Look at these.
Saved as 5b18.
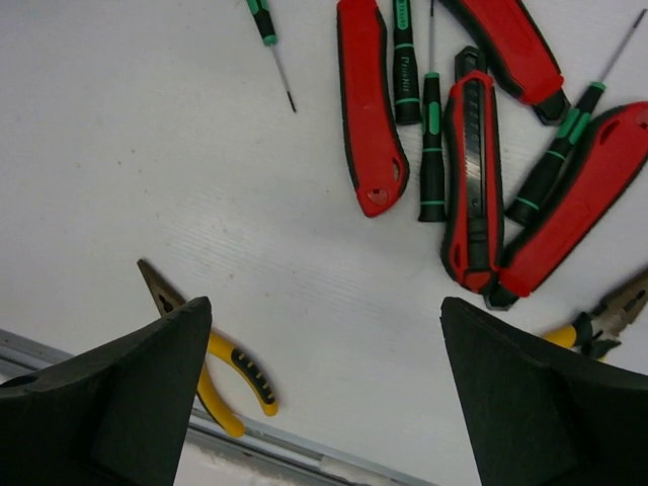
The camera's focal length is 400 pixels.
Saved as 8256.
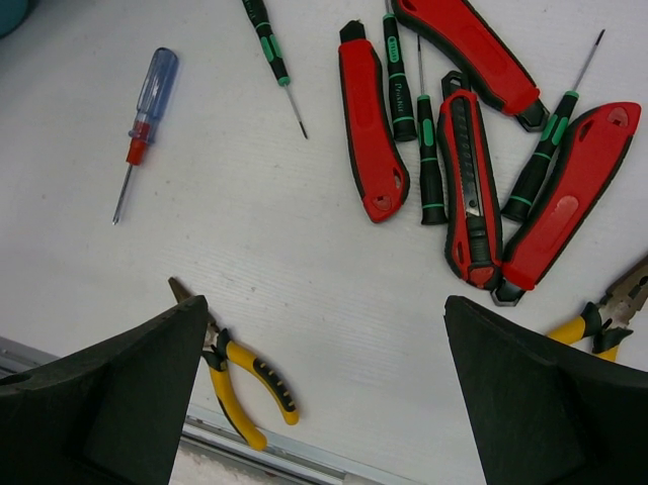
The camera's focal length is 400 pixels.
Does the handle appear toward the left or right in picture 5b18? right
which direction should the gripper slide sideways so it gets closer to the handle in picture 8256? right
